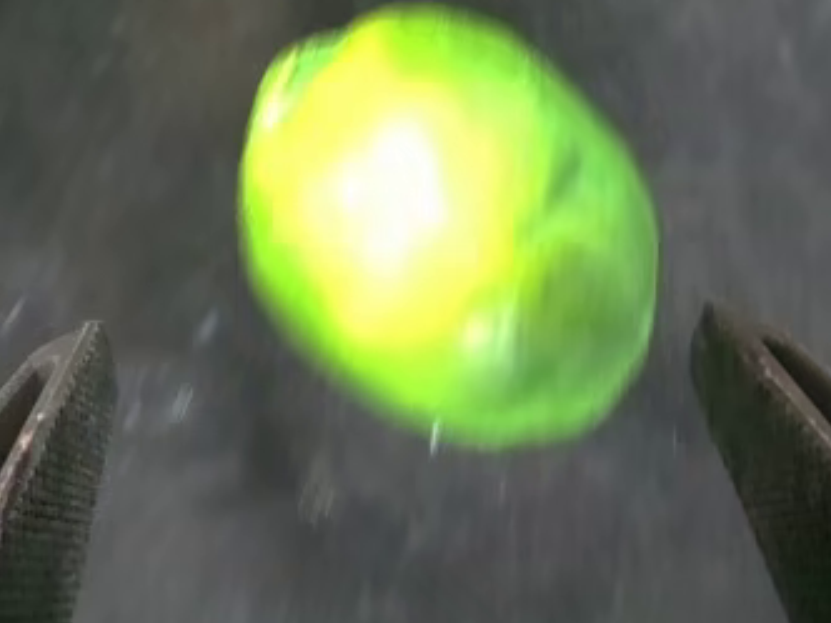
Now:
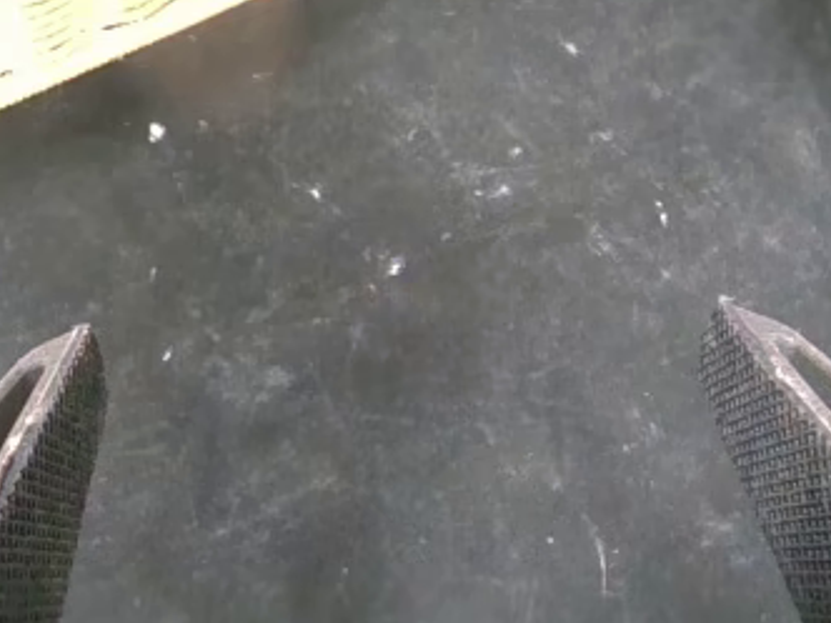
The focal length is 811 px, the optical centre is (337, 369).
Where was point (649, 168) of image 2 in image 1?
hidden
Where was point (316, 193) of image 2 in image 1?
out of view
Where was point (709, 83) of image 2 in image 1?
hidden
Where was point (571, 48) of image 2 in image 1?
hidden
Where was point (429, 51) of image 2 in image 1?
[57, 143]
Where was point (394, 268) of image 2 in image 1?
out of view
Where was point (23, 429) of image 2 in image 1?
on the gripper
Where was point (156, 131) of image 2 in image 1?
out of view
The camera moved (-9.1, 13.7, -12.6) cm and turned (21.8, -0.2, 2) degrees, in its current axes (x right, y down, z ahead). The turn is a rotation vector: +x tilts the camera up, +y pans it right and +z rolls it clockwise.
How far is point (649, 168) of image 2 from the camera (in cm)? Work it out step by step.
Match in image 1: hidden, so can't triangulate
Estimated depth ~ 29.7 cm
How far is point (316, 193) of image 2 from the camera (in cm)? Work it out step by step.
Match in image 1: out of view, so can't triangulate
Estimated depth ~ 27.2 cm
